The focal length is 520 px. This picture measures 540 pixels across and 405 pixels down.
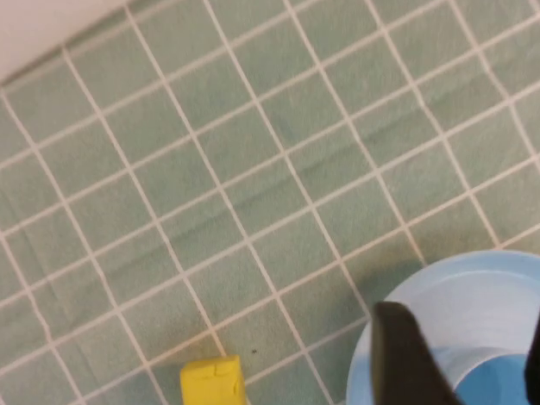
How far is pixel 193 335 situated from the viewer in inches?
14.00

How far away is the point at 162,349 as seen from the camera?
359 millimetres

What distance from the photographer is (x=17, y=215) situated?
1.255ft

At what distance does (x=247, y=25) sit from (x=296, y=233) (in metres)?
0.15

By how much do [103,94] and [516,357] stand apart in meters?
0.34

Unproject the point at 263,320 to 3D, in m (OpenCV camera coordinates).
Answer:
(-0.004, 0.080, 0.352)

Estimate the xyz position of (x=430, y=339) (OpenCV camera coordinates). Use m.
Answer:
(0.106, 0.091, 0.346)

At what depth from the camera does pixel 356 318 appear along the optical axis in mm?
351

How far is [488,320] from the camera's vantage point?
347 millimetres

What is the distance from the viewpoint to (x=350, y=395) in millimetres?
331

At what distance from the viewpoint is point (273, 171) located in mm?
366

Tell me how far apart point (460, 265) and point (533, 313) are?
58 millimetres

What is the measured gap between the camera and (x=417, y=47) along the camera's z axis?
1.218ft

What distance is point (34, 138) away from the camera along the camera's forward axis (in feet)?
1.26

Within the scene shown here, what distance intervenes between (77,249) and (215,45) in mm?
177

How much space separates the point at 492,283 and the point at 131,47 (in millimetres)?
300

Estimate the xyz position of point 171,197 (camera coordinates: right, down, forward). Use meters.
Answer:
(-0.069, -0.003, 0.369)

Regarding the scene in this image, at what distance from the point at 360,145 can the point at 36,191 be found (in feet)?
0.77
